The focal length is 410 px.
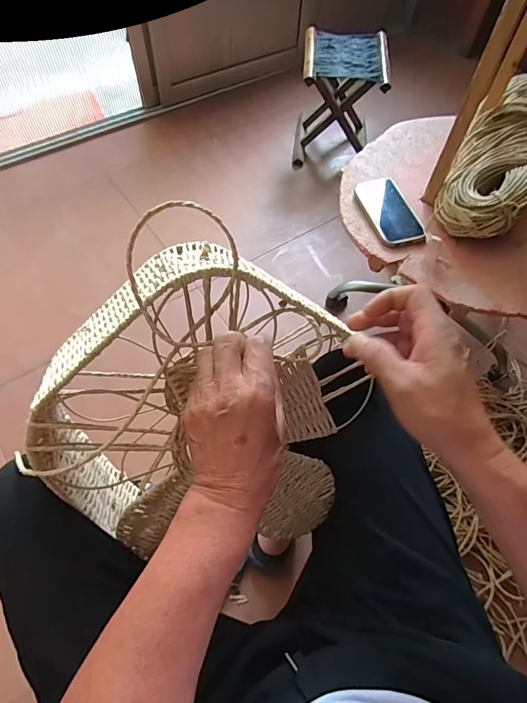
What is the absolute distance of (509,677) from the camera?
37.7 cm

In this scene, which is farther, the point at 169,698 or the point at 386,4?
the point at 386,4

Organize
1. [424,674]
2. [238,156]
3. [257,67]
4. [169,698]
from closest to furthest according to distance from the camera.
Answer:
[169,698] < [424,674] < [238,156] < [257,67]

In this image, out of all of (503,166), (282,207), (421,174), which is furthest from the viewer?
(282,207)

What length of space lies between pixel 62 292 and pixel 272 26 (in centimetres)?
125.0

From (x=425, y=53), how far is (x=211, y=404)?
2.146 metres

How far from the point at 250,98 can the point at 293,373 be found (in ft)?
5.069

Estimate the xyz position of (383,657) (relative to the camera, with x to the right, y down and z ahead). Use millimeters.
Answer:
(106, 270, 360)

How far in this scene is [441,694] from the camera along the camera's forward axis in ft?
1.105

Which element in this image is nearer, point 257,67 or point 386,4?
point 257,67

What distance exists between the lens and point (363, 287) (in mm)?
1042

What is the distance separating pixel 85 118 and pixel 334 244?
1.189m

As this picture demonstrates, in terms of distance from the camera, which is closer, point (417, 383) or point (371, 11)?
point (417, 383)

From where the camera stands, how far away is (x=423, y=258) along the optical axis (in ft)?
2.283

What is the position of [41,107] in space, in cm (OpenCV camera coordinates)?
(-89.6, -98.4, 164.7)

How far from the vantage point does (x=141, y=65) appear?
1.414 m

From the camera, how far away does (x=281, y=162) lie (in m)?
1.412

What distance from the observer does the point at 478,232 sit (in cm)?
67.2

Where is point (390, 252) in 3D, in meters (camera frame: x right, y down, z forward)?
(0.220, -0.170, 0.703)

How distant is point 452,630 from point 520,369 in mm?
833

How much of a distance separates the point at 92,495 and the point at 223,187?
1170 millimetres

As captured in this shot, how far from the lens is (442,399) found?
0.979 ft

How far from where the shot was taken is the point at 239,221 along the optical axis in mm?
1279
